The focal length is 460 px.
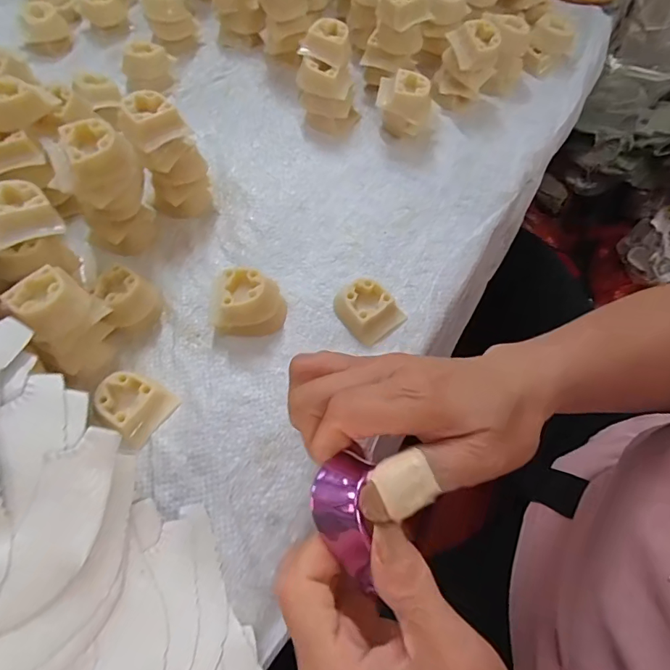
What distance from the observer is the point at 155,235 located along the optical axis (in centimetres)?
35.3

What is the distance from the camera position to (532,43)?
1.488 ft

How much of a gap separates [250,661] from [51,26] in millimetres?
563

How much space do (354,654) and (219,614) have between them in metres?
0.102

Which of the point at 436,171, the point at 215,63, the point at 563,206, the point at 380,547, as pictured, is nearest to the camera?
the point at 380,547

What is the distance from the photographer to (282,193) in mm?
378

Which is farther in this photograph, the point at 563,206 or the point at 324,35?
the point at 563,206

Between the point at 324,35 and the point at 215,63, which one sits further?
the point at 215,63

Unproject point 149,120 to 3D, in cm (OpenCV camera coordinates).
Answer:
(-12.2, -14.1, 30.4)

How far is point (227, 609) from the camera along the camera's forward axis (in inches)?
9.31

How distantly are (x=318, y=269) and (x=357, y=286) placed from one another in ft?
0.139

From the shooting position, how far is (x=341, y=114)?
0.401 m

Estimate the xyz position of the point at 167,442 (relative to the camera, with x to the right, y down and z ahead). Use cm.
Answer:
(-10.2, 6.5, 27.9)

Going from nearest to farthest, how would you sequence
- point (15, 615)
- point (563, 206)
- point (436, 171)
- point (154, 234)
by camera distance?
point (15, 615), point (154, 234), point (436, 171), point (563, 206)

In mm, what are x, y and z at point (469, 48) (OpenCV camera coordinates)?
(115, -245, 394)

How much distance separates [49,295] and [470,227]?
29.6cm

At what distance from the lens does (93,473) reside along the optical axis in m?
0.214

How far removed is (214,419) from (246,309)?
0.236ft

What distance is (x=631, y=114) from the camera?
3.317 ft

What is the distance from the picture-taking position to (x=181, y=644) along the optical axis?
0.222 metres

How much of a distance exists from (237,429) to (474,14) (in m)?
0.451

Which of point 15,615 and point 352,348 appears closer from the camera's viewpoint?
point 15,615

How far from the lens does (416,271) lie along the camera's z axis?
34.7cm
